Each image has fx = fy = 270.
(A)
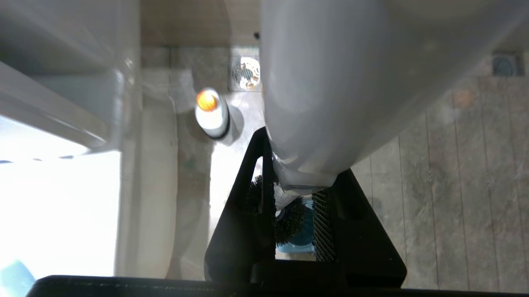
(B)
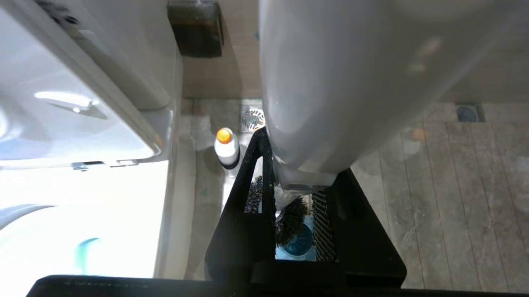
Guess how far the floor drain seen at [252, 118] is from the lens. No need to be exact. 36 inches
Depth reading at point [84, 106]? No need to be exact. 11 inches
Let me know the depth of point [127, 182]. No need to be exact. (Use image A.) 12 inches
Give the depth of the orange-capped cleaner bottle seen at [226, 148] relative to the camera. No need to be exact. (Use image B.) 25 inches
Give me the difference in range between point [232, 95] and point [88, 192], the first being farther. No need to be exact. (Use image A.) 18 inches
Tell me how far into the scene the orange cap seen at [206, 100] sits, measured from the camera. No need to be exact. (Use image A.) 18 inches
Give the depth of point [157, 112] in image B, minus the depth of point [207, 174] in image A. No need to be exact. -10 inches
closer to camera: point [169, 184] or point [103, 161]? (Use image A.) Point [103, 161]
